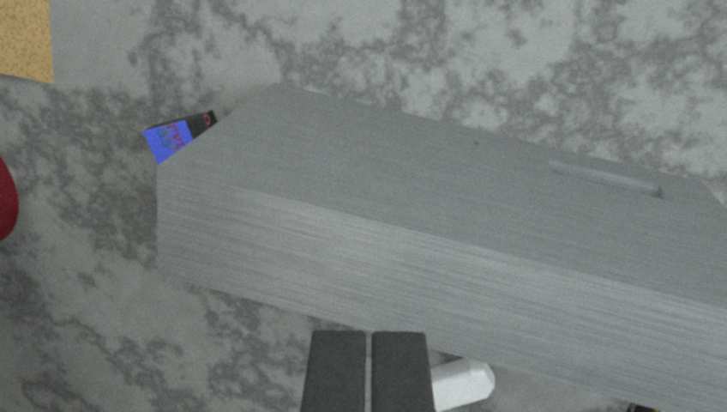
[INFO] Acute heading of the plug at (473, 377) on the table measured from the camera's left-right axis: 32 degrees
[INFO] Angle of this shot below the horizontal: 61 degrees
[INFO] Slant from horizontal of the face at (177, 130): 0 degrees
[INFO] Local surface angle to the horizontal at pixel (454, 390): 0 degrees
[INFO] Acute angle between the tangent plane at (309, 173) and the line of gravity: 0 degrees
